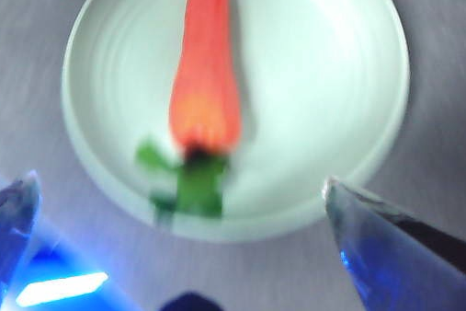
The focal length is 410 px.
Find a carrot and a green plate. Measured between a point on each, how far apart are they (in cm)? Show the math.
Carrot: at (205, 112), depth ~ 22.0 cm
Green plate: at (321, 53), depth ~ 25.6 cm
Difference across the image ~ 8.1 cm
Depth difference = 25.6 - 22.0 = 3.6 cm
Straight-line distance = sqrt(difference across the image**2 + depth difference**2) = sqrt(8.1**2 + 3.6**2) = 8.9 cm
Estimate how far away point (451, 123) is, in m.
0.235
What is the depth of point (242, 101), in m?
0.261
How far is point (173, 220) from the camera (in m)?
0.246
